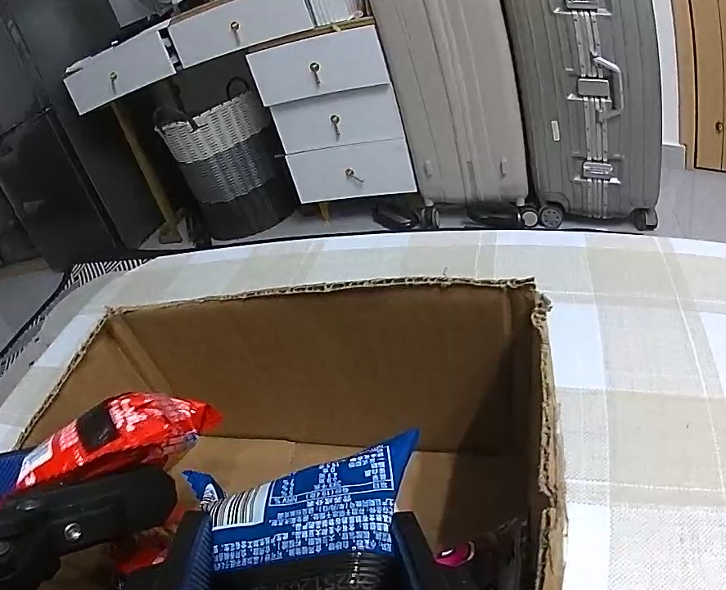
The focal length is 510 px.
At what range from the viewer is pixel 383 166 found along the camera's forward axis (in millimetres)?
1355

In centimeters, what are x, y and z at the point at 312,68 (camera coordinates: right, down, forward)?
(-11.1, -58.8, 119.7)

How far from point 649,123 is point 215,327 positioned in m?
1.239

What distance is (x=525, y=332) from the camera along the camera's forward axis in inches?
6.85

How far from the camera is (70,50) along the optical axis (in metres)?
1.346

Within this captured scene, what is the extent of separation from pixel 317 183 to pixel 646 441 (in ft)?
4.316

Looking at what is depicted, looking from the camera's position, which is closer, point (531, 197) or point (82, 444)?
point (82, 444)

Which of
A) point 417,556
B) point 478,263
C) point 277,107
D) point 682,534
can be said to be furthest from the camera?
point 277,107

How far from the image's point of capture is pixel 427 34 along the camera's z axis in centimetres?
108.9

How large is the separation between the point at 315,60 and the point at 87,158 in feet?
2.702

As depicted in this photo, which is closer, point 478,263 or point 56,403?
point 56,403

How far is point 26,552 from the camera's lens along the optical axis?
82mm

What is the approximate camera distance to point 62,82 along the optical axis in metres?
1.328

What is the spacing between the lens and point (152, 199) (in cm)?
169.6

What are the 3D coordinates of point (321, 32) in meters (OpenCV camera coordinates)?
(-0.082, -0.669, 1.143)

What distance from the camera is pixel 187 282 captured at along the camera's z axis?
450 mm

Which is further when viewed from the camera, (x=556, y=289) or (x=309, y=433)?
(x=556, y=289)

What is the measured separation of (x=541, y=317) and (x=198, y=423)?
11.8cm

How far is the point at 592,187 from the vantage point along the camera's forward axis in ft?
3.983

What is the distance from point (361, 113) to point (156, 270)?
921mm

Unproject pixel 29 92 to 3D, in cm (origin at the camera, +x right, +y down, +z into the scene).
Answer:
(-102.8, -73.2, 128.6)

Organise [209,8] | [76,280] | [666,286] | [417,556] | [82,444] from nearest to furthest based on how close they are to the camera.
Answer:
[417,556], [82,444], [666,286], [209,8], [76,280]

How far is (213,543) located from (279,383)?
0.131 meters
